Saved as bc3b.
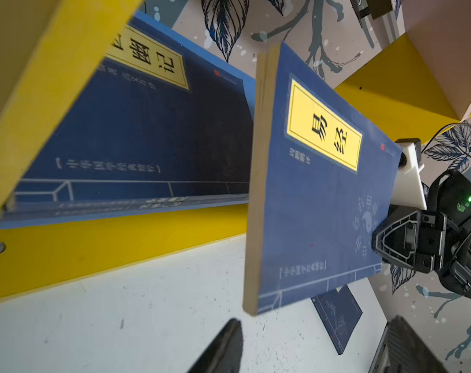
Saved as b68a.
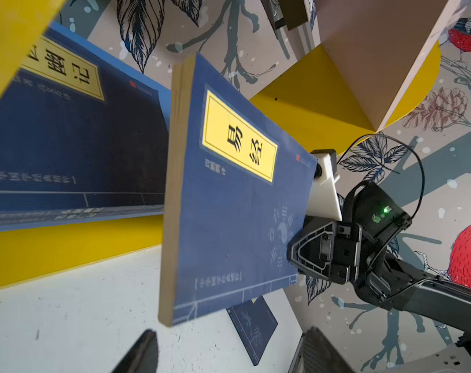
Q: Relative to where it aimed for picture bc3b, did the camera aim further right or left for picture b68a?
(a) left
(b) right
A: (b) right
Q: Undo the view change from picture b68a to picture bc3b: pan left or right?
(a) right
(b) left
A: (a) right
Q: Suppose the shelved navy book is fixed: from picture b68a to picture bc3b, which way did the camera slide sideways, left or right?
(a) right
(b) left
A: (b) left
